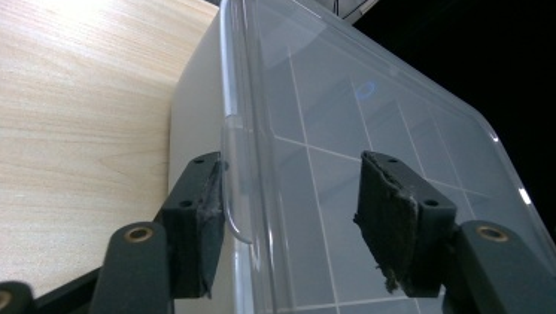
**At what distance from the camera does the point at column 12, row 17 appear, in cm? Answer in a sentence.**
From where the picture was taken, the point at column 12, row 17 is about 16.7 cm away.

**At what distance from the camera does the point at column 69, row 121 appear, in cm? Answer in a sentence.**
From where the picture was taken, the point at column 69, row 121 is about 16.3 cm away.

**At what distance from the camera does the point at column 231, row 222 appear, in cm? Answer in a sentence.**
From where the picture was taken, the point at column 231, row 222 is about 8.6 cm away.

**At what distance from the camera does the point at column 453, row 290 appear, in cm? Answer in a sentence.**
From where the picture was taken, the point at column 453, row 290 is about 6.6 cm away.

